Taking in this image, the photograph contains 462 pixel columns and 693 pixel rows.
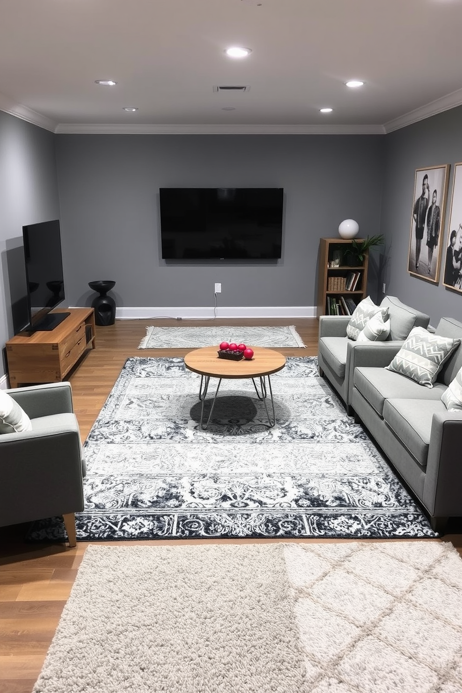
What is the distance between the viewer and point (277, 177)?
7.15 meters

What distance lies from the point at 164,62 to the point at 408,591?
341cm

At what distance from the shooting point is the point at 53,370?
474cm

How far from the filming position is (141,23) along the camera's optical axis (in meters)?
2.85

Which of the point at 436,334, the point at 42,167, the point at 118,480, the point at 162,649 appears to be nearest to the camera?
the point at 162,649

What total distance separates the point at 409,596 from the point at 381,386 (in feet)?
4.99

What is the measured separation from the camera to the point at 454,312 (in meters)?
5.01

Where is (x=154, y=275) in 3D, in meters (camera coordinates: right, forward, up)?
(-1.01, 7.38, 0.94)

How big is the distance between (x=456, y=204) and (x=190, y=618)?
162 inches

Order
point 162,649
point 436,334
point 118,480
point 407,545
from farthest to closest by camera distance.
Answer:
point 436,334, point 118,480, point 407,545, point 162,649

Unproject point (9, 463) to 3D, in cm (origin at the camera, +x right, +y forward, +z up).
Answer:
(-100, 251, -53)

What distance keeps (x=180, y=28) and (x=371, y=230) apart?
4.90 metres

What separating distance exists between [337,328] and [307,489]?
214 centimetres

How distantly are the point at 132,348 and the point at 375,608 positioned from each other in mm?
4311

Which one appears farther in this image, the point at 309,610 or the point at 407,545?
the point at 407,545

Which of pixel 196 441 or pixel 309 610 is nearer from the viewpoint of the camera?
pixel 309 610

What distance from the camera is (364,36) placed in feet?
10.1

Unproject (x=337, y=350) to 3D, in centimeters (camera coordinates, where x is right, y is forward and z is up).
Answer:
(87, 457, -3)

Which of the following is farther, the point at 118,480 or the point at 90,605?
the point at 118,480

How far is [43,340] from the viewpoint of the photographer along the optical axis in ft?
15.6

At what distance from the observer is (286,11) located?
269 cm

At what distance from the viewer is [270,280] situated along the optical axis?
7.43 meters

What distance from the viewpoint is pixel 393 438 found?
328 centimetres
